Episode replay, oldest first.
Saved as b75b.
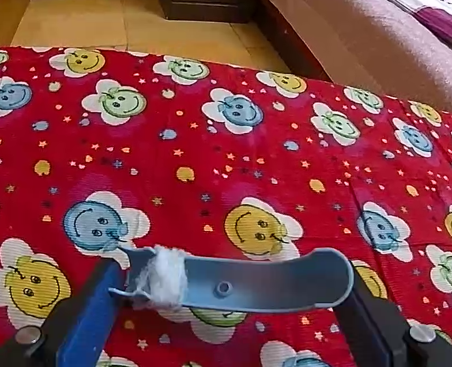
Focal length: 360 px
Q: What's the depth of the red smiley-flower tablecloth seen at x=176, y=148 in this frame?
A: 19.0 cm.
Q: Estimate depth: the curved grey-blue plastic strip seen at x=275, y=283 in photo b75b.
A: 11.0 cm.
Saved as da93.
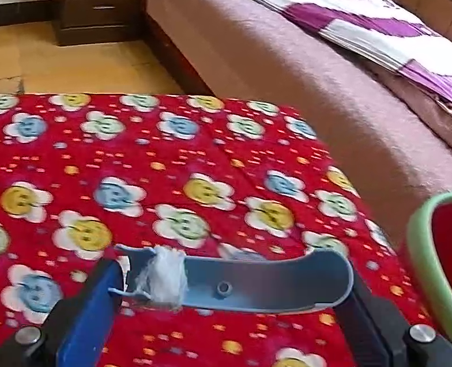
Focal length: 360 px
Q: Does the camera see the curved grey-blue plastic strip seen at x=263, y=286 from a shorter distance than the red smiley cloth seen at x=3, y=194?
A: Yes.
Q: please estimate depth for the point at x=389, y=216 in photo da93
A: 71.5 cm.
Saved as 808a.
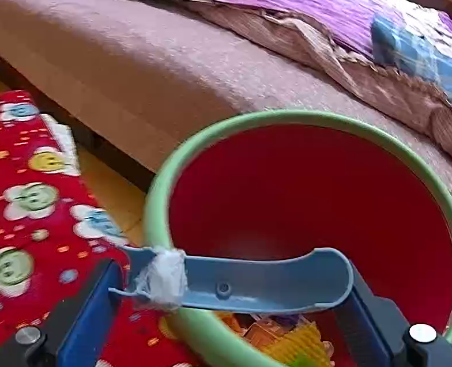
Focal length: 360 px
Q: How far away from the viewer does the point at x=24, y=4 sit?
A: 86.9 cm.
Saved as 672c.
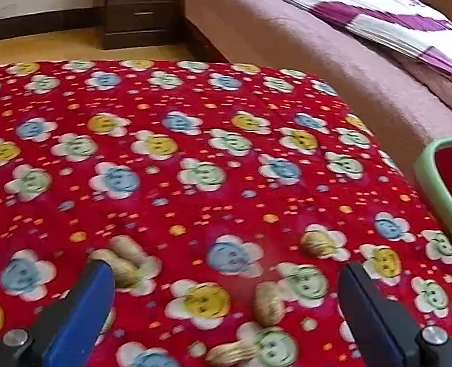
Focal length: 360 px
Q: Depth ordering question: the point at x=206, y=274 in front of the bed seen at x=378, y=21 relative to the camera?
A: Yes.
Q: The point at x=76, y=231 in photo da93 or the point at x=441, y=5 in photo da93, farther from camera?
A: The point at x=441, y=5 in photo da93.
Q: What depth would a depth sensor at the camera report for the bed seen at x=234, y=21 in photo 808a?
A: 77.2 cm.
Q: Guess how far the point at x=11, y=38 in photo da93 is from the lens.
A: 140.5 cm.
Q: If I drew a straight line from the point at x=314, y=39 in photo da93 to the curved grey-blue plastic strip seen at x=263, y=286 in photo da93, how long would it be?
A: 105.4 cm.
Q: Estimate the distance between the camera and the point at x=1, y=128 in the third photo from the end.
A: 27.2 cm.
